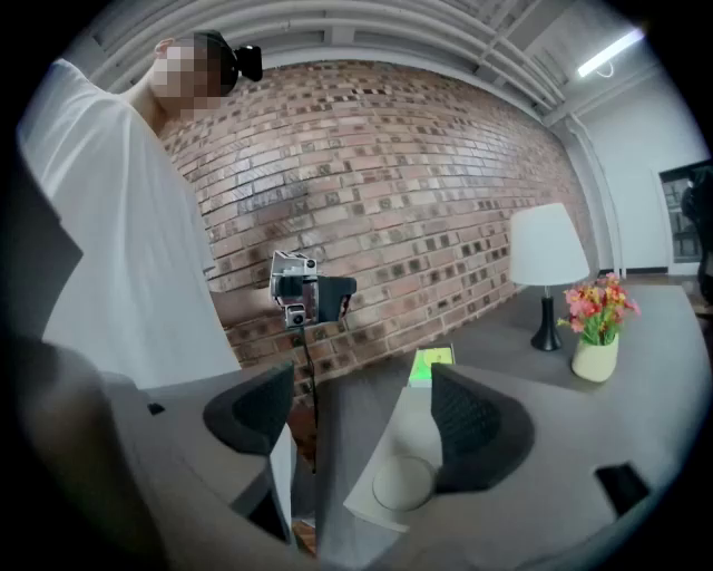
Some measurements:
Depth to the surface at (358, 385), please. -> 460mm
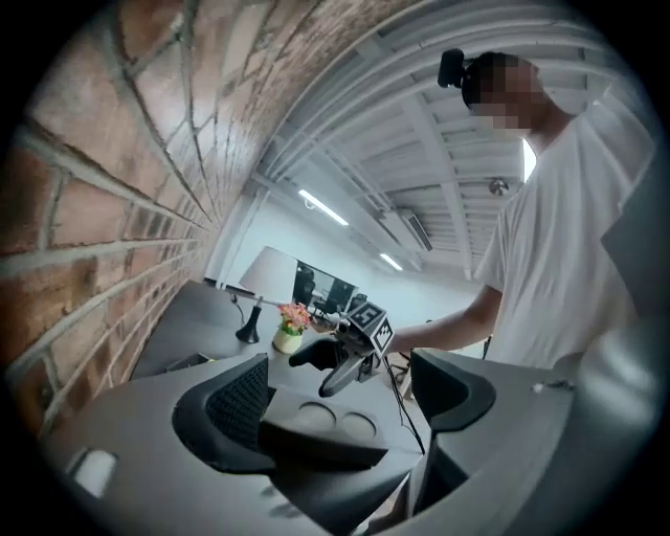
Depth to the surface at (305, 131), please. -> 1479mm
